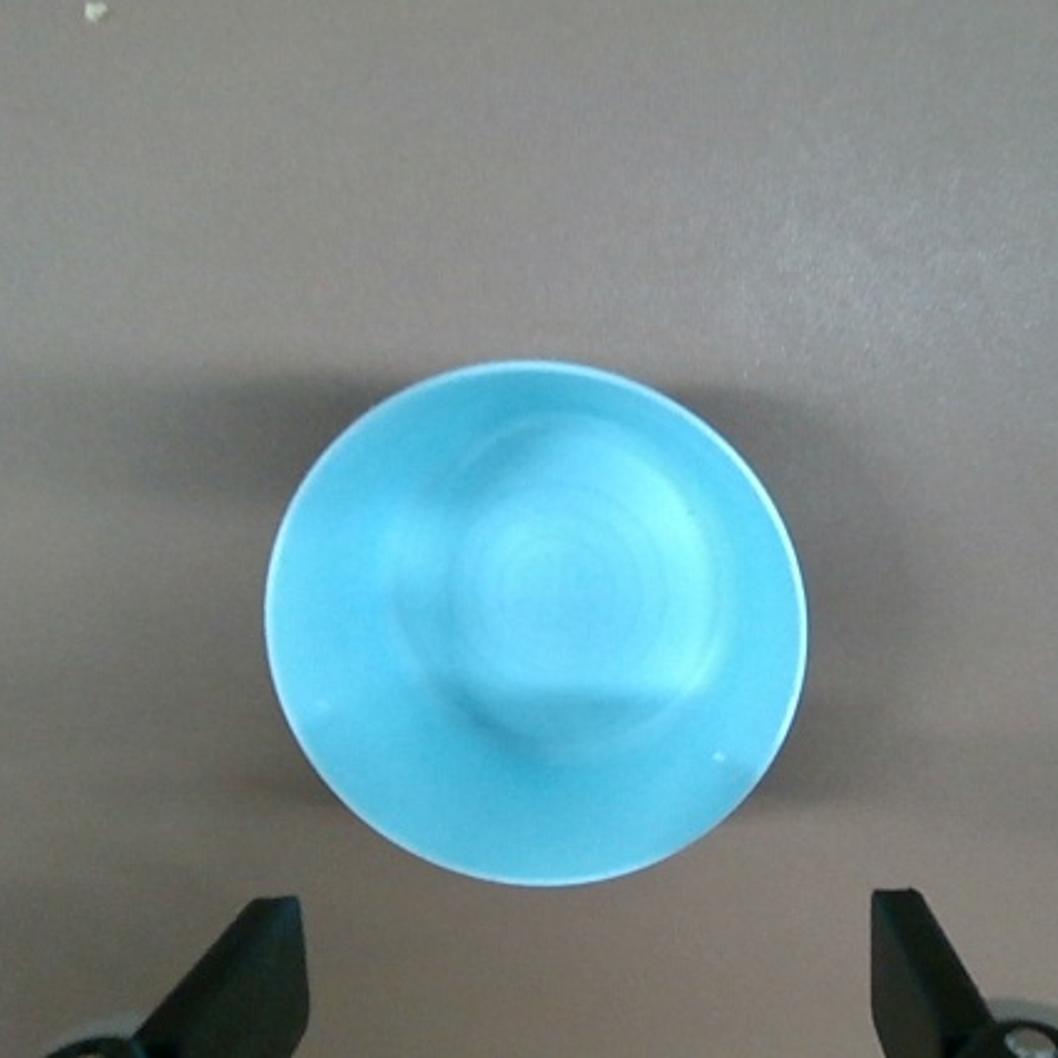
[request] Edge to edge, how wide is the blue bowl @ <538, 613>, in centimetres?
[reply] 12.2 centimetres
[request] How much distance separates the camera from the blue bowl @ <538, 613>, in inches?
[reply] 10.0 inches
